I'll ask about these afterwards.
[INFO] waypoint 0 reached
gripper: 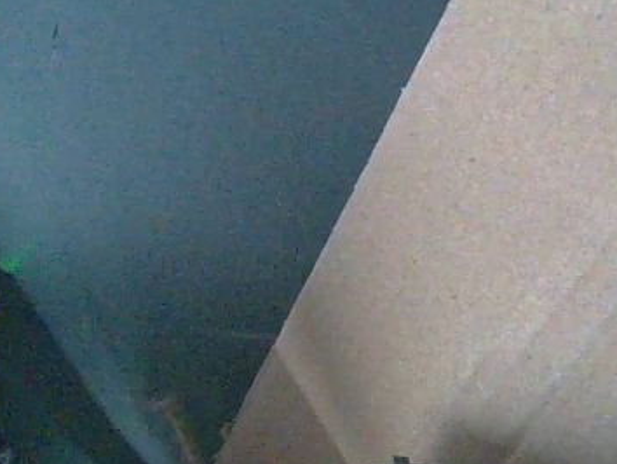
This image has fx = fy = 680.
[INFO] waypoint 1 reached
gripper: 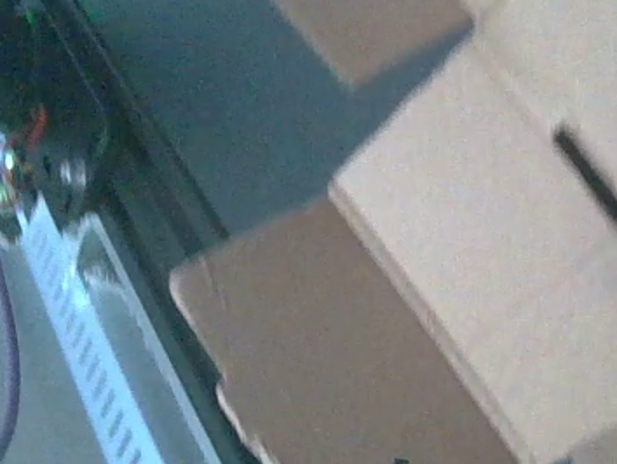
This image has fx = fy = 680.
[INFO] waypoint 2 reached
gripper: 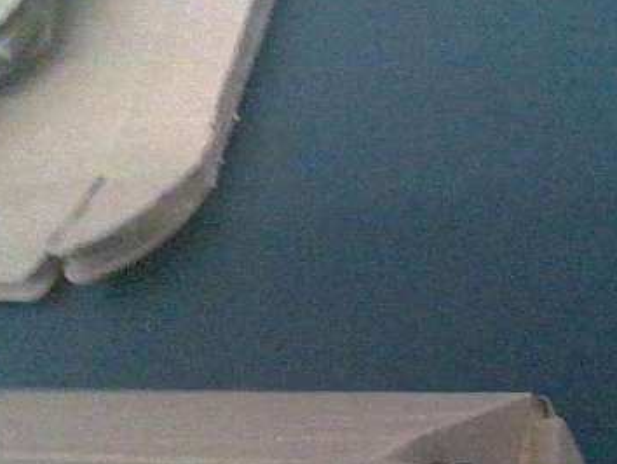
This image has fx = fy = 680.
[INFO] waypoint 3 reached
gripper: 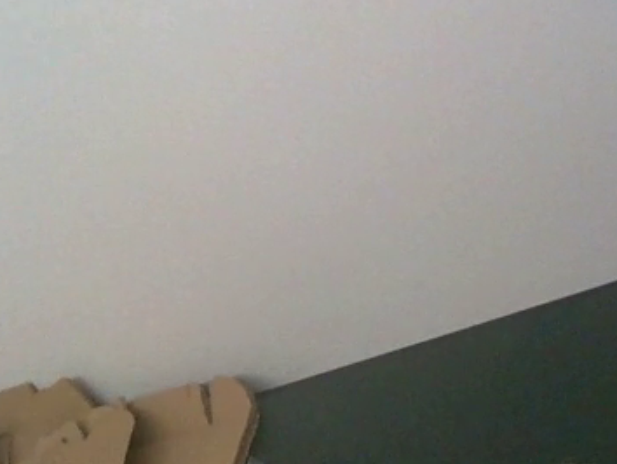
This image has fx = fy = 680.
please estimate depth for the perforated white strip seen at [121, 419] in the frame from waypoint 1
Approximately 12.4 inches.
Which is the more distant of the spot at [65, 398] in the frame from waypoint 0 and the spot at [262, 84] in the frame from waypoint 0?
Farther: the spot at [262, 84] in the frame from waypoint 0
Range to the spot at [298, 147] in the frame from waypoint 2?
It's 11.7 inches away.
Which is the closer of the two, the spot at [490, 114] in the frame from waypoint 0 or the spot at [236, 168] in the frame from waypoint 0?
The spot at [490, 114] in the frame from waypoint 0 is closest.
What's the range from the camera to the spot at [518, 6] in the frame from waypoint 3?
Somewhere near 22.3 inches.
